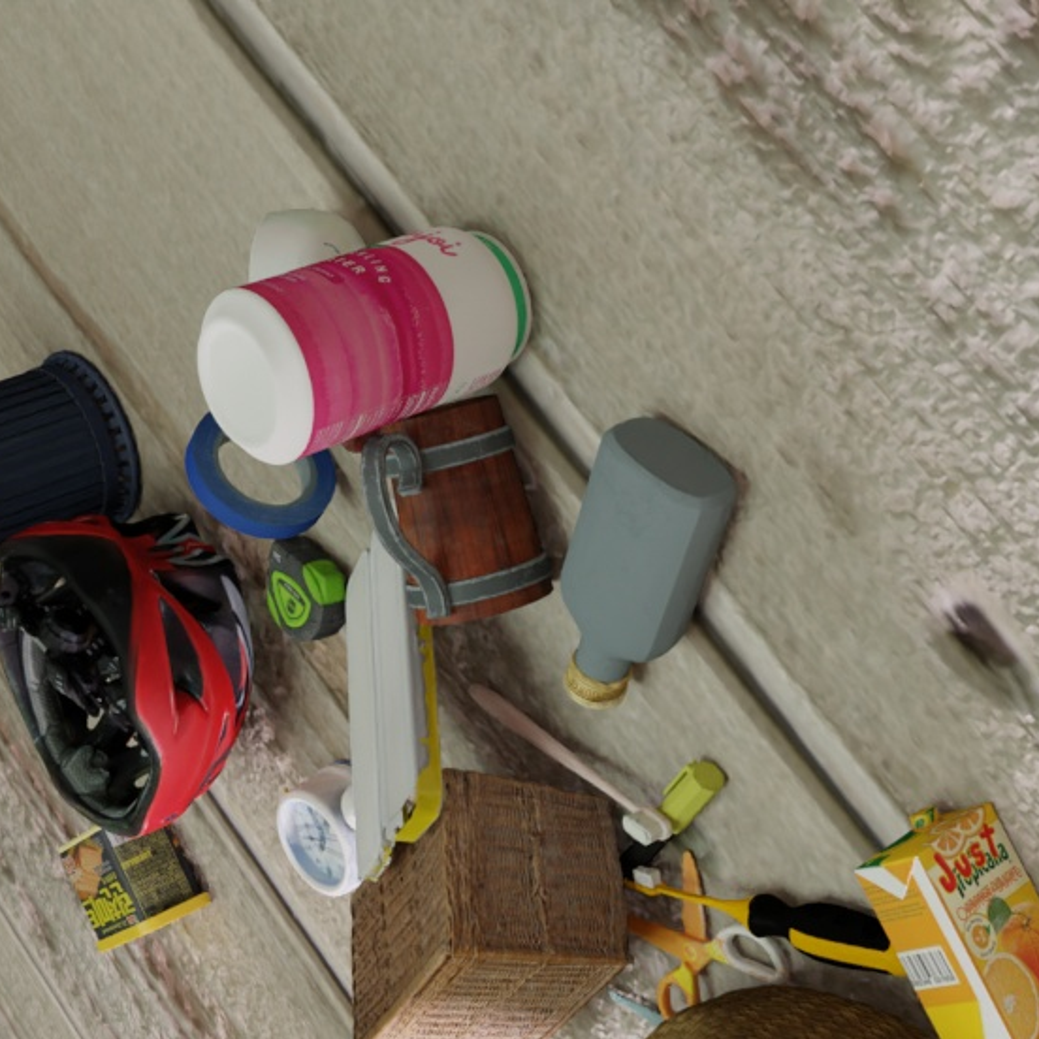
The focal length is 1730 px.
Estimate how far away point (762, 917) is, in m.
0.90
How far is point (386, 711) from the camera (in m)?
1.02
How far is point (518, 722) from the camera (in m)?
0.99
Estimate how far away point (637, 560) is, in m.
0.87
